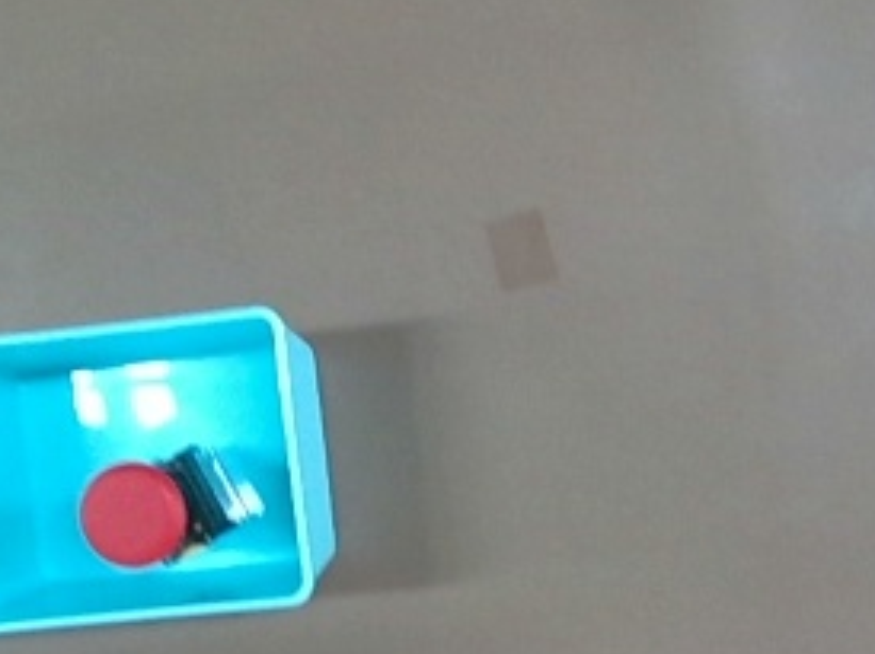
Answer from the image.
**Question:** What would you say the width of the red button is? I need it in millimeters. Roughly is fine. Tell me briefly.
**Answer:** 38 mm

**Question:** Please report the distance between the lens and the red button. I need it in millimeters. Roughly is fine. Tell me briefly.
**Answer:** Roughly 443 mm.

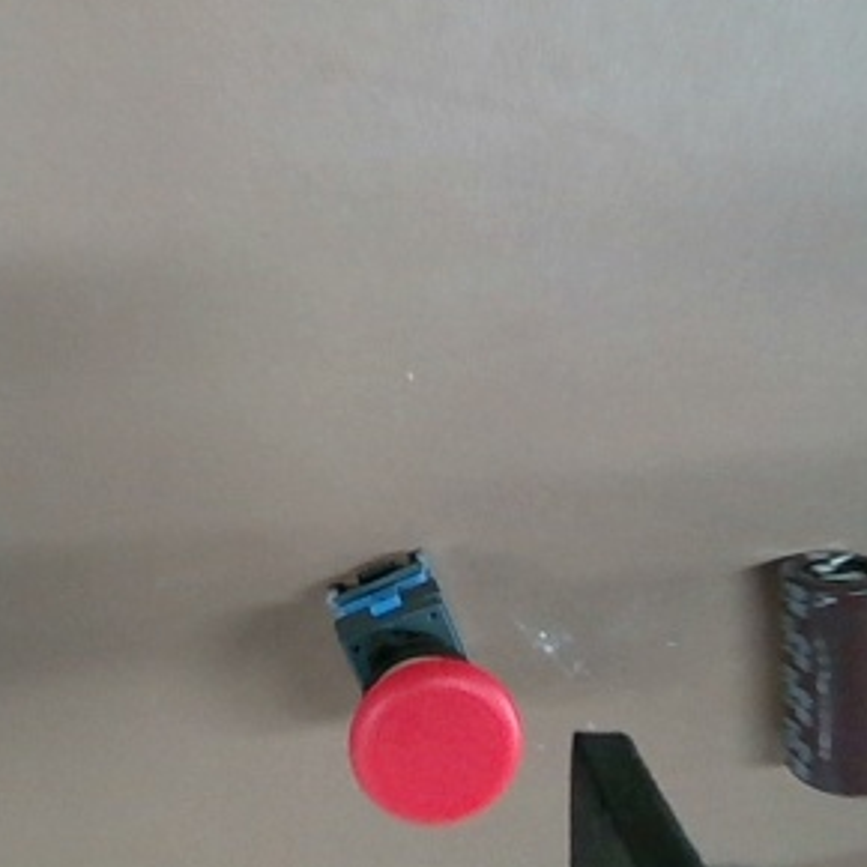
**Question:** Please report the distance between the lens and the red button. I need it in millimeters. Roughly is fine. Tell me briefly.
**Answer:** Roughly 254 mm.

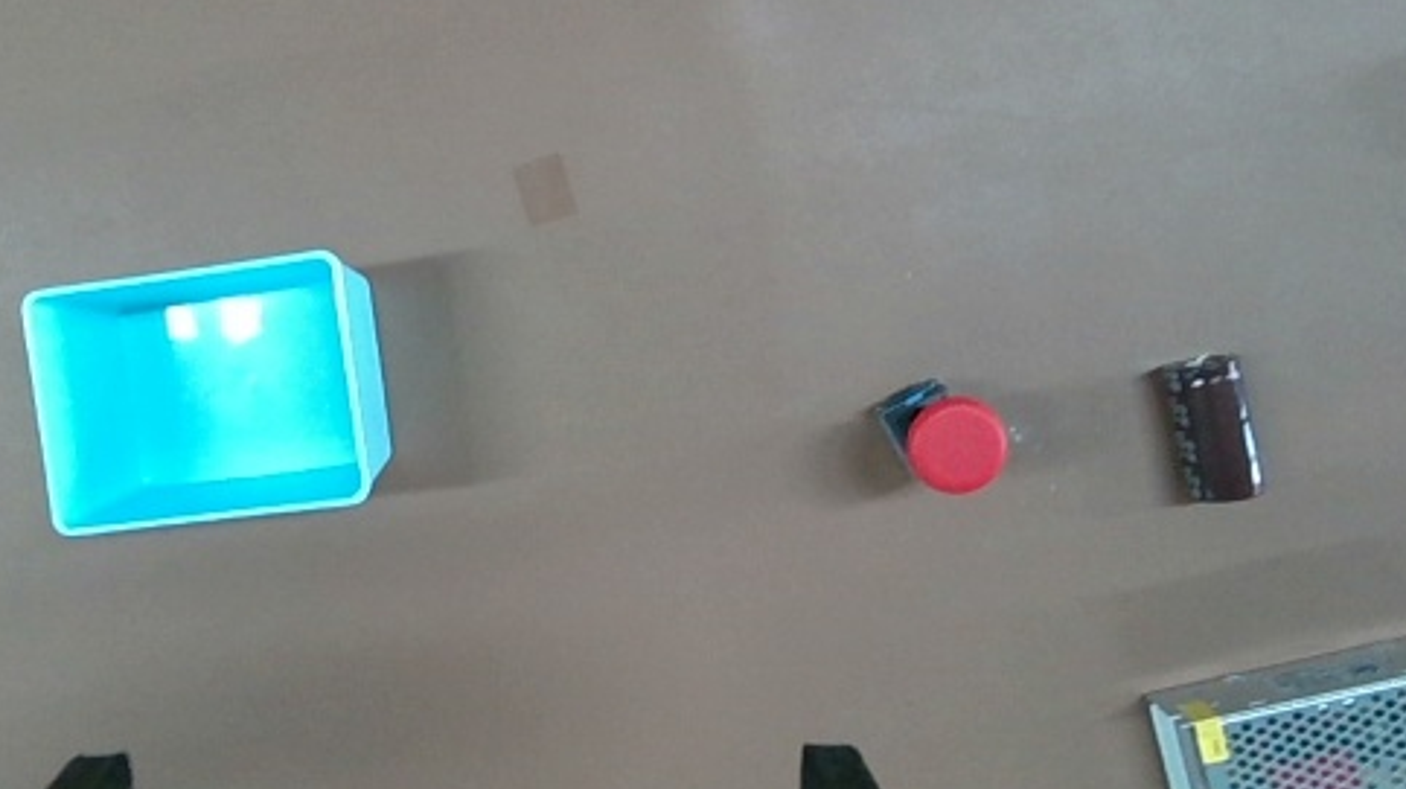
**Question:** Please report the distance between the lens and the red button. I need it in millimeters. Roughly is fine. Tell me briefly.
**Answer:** Roughly 448 mm.

